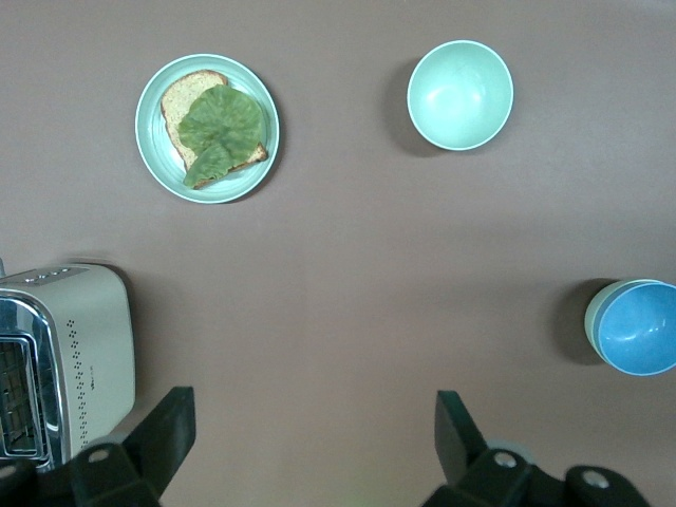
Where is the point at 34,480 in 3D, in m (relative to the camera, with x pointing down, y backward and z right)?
(0.054, -0.099, -0.075)

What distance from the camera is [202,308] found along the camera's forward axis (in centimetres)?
62.5

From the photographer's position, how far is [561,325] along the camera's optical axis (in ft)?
2.04

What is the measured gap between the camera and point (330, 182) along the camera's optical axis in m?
0.59

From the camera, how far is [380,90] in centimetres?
57.0

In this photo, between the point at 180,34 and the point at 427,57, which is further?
the point at 180,34

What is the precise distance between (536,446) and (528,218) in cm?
36.9

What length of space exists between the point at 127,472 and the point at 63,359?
0.46 metres

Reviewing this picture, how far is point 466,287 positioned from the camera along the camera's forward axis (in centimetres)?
61.4

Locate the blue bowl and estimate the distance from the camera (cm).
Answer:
[640, 330], 59.7 cm

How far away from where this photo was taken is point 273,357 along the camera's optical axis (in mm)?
637

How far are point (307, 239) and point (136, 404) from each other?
0.39 meters

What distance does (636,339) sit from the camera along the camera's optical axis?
1.962 feet

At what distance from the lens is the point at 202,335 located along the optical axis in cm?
63.3

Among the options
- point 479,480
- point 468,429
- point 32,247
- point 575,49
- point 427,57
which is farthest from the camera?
point 32,247

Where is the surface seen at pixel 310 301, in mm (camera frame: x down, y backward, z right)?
(66, -621, -47)

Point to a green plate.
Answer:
[148,138]

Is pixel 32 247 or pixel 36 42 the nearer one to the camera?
pixel 36 42

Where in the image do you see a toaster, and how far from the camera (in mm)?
(74, 349), 486 mm

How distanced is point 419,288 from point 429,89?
28.3 cm
